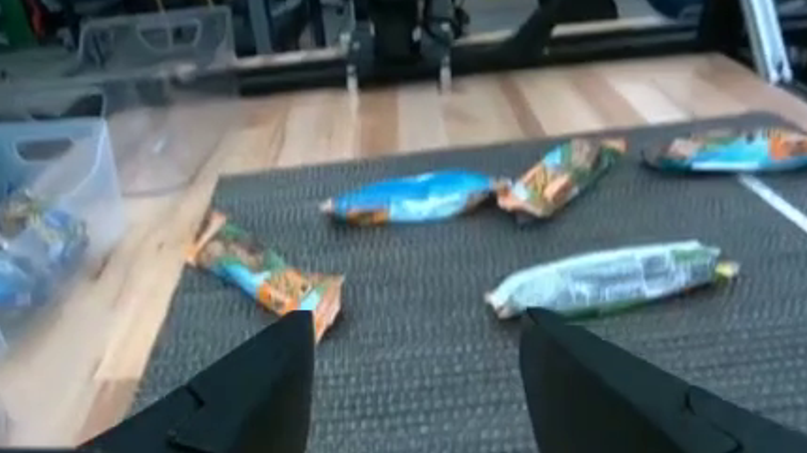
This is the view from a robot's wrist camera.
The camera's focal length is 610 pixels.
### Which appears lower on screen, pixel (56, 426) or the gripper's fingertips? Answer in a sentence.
Pixel (56, 426) is lower in the image.

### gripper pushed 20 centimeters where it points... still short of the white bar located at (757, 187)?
Yes

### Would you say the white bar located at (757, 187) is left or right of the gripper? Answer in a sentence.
To reach the white bar located at (757, 187), the hand has to go right.

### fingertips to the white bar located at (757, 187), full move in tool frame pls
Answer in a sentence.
The TCP reaches the white bar located at (757, 187) after a tool-frame translation of 26.4 centimeters to the right, 5.9 centimeters down and 31.5 centimeters forward.

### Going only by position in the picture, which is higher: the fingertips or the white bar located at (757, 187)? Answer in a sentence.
The white bar located at (757, 187) is higher in the picture.

